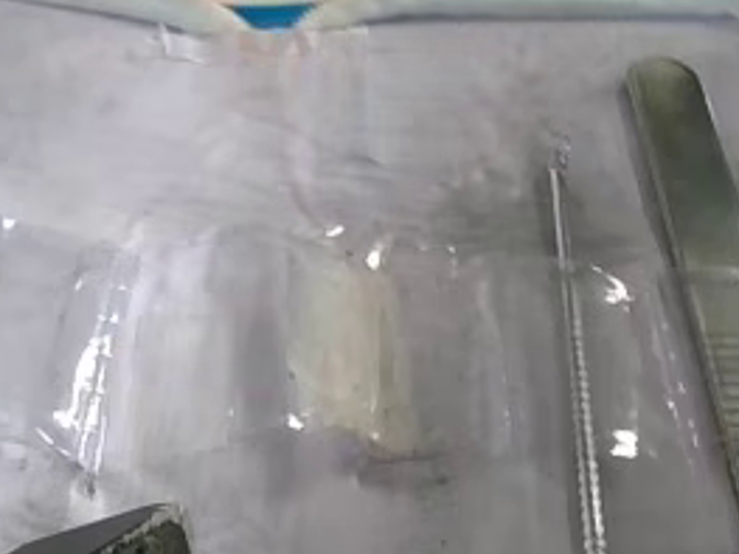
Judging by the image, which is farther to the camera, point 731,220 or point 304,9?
point 304,9

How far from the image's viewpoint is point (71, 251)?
13.7 centimetres

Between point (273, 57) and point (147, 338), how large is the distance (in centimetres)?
5.8

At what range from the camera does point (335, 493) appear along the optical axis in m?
0.112

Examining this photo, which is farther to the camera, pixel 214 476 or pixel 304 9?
pixel 304 9

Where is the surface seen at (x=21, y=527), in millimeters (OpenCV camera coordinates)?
(-35, 25, 110)

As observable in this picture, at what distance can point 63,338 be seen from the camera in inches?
4.99

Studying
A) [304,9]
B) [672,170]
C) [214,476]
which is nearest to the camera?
[214,476]

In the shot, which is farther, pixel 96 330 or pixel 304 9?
pixel 304 9

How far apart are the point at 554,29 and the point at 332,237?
2.23 inches

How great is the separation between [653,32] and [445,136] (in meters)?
0.041

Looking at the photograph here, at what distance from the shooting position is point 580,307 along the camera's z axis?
5.11 inches

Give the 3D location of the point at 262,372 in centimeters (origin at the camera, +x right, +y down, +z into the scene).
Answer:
(-1.1, 1.1, 12.1)

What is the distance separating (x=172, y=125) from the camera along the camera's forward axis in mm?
156

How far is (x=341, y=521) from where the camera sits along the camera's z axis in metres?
0.110

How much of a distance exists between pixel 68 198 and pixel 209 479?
0.048 m

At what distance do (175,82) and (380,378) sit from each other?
6.3cm

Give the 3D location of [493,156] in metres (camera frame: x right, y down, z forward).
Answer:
(0.017, -0.016, 0.152)

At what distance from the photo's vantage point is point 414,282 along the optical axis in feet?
0.439

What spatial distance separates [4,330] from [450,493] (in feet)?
0.177

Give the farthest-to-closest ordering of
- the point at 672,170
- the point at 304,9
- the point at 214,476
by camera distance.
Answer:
1. the point at 304,9
2. the point at 672,170
3. the point at 214,476

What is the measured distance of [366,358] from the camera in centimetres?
12.4

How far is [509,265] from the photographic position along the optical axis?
0.445ft
